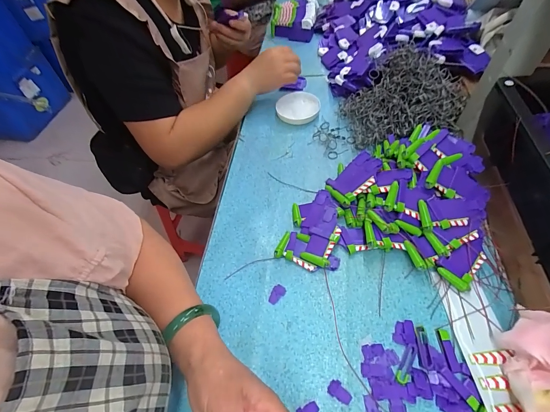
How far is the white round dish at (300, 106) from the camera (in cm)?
62.7
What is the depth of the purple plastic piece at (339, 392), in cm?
32.8
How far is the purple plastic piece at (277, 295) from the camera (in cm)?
39.7
